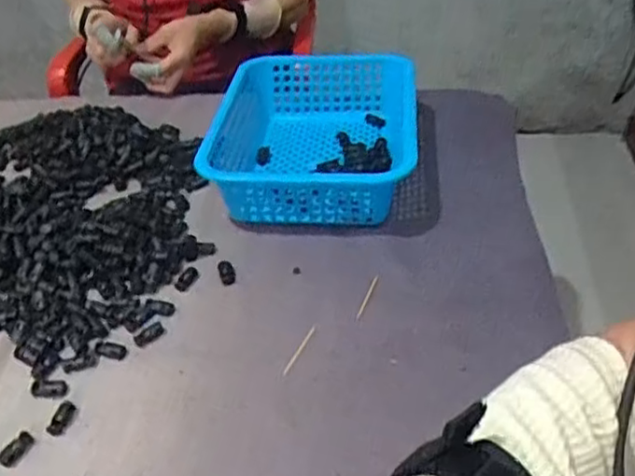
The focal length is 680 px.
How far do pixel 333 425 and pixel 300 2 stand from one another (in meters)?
0.854

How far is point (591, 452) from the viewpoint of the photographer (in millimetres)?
293

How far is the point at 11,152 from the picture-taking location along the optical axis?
878mm

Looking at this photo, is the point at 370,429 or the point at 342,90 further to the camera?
the point at 342,90

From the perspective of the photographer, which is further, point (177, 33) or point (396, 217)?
point (177, 33)

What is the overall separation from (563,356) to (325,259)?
1.243 ft

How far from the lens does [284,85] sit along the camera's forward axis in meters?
0.901

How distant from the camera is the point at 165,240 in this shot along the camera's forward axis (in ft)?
2.254

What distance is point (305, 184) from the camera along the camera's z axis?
66.9cm

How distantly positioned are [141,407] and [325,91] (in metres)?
0.507

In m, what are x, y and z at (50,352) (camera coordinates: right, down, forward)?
(-0.231, 0.099, 0.587)

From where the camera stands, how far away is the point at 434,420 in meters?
0.515

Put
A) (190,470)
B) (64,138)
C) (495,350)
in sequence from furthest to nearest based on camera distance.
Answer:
(64,138)
(495,350)
(190,470)

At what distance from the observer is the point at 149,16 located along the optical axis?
112.0cm

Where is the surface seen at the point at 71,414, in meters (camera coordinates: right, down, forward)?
(-0.196, 0.141, 0.538)

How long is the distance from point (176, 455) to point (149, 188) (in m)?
0.366

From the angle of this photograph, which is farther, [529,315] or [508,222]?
[508,222]

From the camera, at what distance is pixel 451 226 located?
694mm

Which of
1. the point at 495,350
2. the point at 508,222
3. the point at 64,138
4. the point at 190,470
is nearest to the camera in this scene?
the point at 190,470

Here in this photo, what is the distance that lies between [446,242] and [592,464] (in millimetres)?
393

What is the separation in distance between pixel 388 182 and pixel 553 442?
15.73 inches

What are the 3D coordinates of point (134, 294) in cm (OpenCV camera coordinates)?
(-17.1, 5.3, 63.4)

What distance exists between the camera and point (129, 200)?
77.5 centimetres
